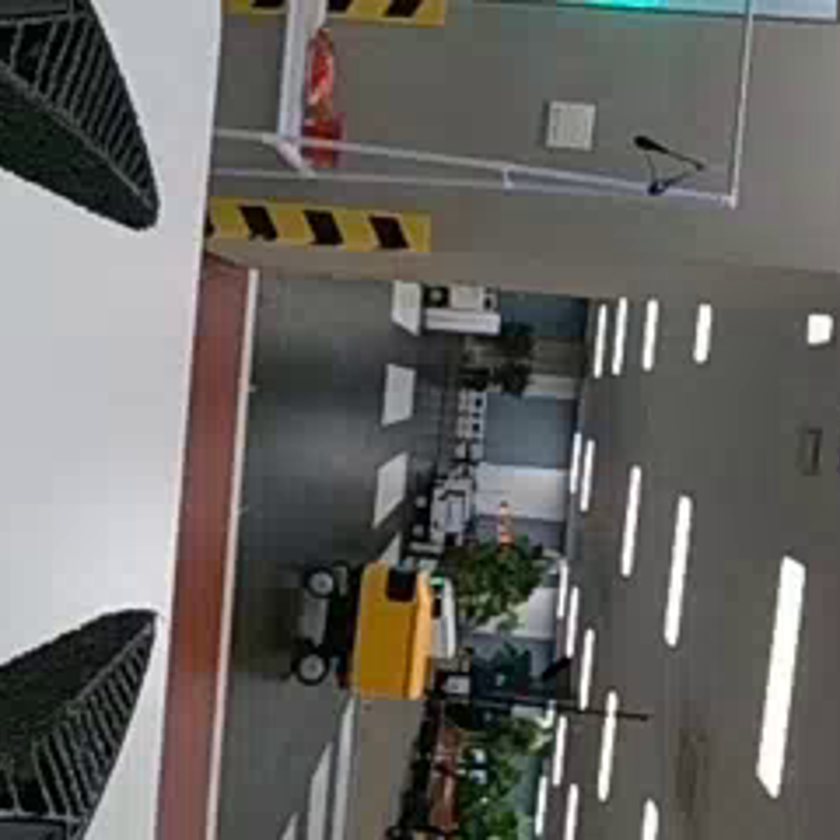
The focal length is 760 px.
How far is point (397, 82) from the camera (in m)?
2.11
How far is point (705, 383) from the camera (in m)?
6.25
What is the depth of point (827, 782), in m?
3.47
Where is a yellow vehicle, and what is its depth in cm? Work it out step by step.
Position in the image: (369, 603)
Edge pixels: (358, 695), (374, 566)
Apparent size = sqrt((374 - 358)^2 + (695 - 566)^2) = 130 px
Real size: about 72.9 cm
Distance from the camera = focal length * real size / apparent size = 760 * 72.9 / 130 = 426.2 cm
